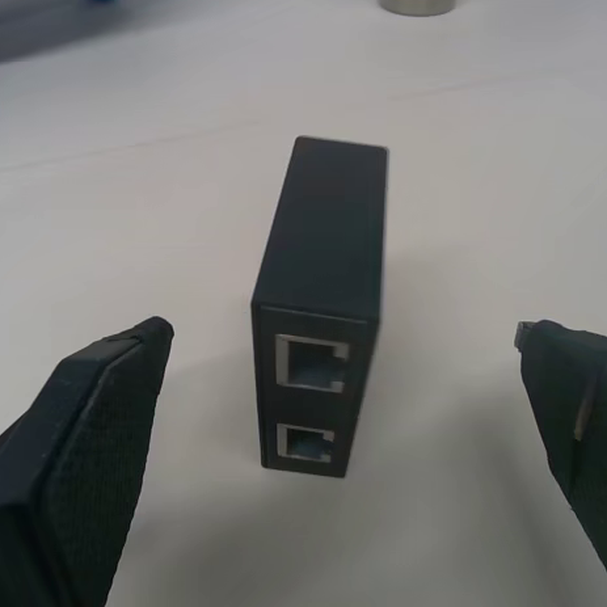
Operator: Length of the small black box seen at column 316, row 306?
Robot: 7.3 cm.
